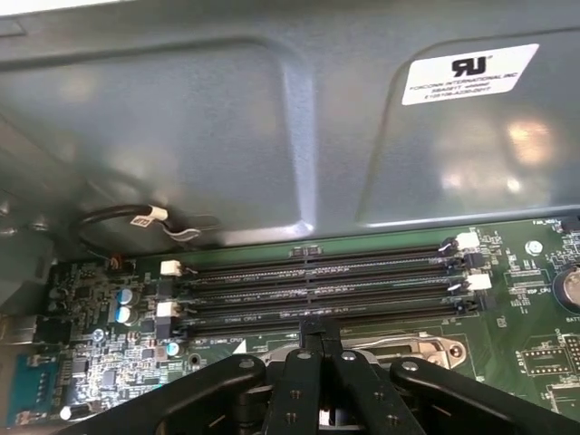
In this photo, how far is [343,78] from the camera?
8.8 centimetres

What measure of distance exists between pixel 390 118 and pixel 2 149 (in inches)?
4.56

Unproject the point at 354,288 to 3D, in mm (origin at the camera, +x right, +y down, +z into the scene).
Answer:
(32, 34, 182)

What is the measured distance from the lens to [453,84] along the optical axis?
0.307 ft

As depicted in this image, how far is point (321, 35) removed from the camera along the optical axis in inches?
2.99

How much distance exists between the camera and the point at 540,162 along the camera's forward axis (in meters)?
0.137

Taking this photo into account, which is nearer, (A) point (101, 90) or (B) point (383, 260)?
(A) point (101, 90)

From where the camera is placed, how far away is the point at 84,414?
0.169 m

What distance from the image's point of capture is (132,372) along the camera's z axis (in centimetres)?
17.5

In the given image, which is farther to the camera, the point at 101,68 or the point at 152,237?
the point at 152,237

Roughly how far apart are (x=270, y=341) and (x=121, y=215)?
9.1 cm

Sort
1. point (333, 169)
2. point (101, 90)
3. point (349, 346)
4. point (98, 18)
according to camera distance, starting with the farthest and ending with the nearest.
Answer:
point (349, 346), point (333, 169), point (101, 90), point (98, 18)

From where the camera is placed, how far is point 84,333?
18.4cm

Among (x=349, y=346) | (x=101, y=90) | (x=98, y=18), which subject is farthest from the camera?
(x=349, y=346)

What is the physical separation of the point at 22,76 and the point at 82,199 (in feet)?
0.211

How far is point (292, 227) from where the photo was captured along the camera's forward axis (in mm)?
186

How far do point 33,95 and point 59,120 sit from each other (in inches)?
0.40

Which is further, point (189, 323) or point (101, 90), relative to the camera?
point (189, 323)

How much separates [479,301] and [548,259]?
0.054 m

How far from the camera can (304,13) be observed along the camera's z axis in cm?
7.1

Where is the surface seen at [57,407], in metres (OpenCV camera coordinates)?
(-0.113, 0.090, 0.171)

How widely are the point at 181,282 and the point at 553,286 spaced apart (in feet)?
0.606

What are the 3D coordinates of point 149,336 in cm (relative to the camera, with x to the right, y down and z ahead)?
(-7.2, 5.9, 18.1)
